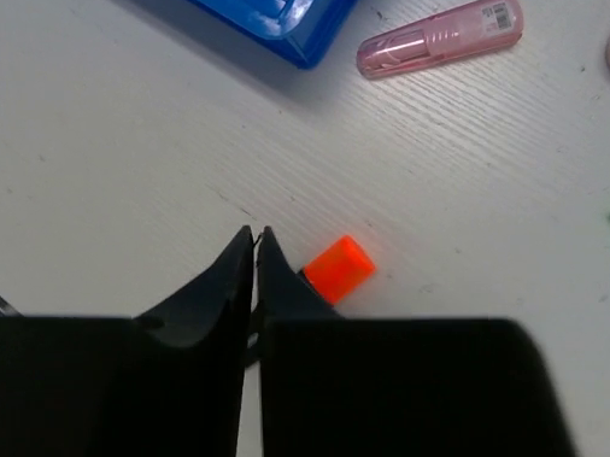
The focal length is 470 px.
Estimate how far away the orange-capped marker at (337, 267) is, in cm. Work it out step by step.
Physical size ≈ 2.6 cm
Edges: (324, 251), (354, 288)
Apparent size = √((354 − 324)² + (288 − 251)²) = 48 px
Distance from the camera = focal length × physical size / apparent size = 470 × 2.6 / 48 = 25.5 cm
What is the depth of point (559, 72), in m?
0.245
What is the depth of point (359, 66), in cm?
26.6
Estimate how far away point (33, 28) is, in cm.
32.2
